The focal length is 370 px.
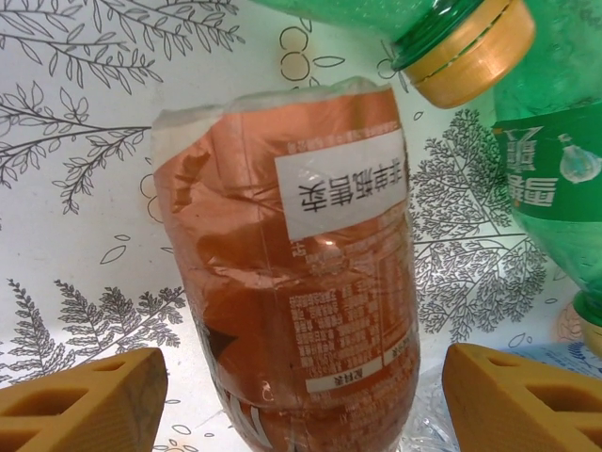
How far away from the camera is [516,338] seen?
6.16 inches

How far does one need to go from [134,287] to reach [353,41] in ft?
0.35

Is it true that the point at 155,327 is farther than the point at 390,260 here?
Yes

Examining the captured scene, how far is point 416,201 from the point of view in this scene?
136 millimetres

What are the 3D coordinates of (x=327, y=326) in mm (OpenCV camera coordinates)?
(6, 18, 68)

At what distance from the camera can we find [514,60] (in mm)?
87

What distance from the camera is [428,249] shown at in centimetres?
14.0

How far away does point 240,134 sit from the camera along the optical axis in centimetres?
5.9

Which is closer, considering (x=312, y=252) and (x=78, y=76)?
(x=312, y=252)

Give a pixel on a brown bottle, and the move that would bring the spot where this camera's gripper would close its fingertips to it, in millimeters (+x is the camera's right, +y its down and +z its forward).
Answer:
(301, 282), offset (-1, -25, -29)

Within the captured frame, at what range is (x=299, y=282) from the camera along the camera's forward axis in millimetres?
64

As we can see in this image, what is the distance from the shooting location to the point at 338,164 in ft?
0.20

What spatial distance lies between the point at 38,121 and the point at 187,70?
4.6 centimetres

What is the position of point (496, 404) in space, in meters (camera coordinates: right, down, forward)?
(0.038, 0.034, 0.070)

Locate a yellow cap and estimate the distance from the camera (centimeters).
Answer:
[470,47], 8.5 centimeters

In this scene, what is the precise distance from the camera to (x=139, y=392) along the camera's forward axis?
0.264 ft

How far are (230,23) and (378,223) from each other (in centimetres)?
8.4

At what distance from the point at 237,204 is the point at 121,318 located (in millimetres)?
84

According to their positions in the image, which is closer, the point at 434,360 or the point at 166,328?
the point at 166,328
